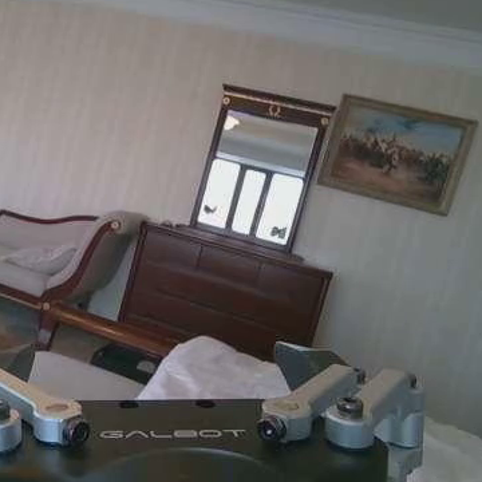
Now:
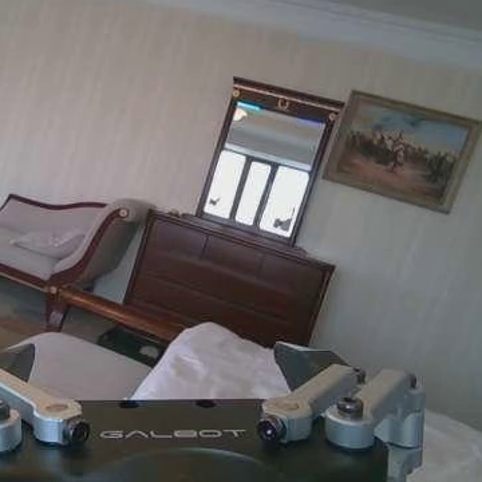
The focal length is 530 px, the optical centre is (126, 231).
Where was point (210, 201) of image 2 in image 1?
[205, 211]
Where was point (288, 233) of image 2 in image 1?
[284, 241]
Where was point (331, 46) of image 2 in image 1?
[320, 50]
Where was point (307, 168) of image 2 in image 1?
[301, 174]
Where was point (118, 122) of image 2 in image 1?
[108, 134]
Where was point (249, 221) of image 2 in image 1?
[245, 230]
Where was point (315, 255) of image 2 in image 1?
[312, 262]
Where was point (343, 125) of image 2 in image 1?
[336, 129]
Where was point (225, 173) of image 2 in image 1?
[219, 182]
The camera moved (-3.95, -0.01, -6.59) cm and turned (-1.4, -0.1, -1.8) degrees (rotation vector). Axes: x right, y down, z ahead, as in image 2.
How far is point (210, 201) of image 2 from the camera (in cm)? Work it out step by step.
Match in image 1: (205, 211)
Lens distortion: small
Corrected for the turn = (205, 211) rotated by (1.4, 0.1, 1.8) degrees = (207, 201)
Parallax in x = 207 - 210 = -3 px, too small to triangulate
Estimated depth ≈ 366.5 cm
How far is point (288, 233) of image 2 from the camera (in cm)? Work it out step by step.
Match in image 1: (284, 241)
Lens distortion: small
Corrected for the turn = (284, 241) rotated by (1.4, 0.1, 1.8) degrees = (285, 233)
Parallax in x = 285 - 288 = -3 px, too small to triangulate
Estimated depth ≈ 355.2 cm
